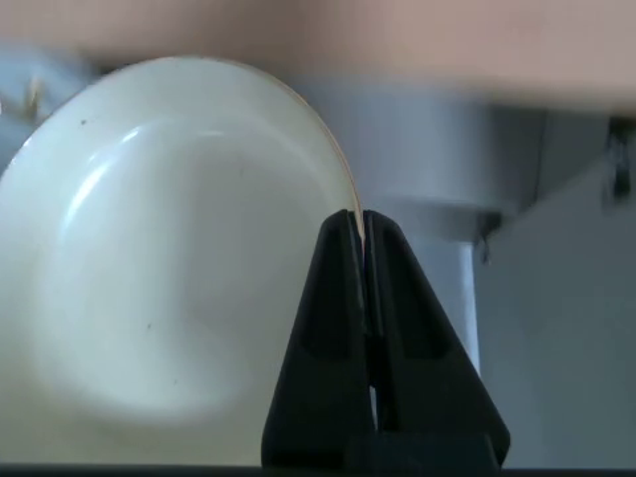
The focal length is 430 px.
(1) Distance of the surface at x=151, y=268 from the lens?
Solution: Roughly 172 millimetres from the viewpoint.
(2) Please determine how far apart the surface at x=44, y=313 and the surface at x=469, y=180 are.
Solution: Straight line: 464 millimetres.
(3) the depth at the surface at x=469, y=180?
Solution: Maybe 517 millimetres.
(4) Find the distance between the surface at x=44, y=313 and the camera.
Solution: The depth is 164 millimetres.
